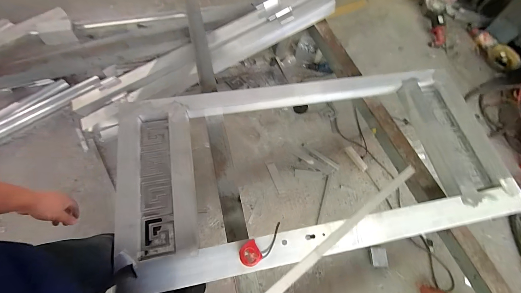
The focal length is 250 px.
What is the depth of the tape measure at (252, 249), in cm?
82.8
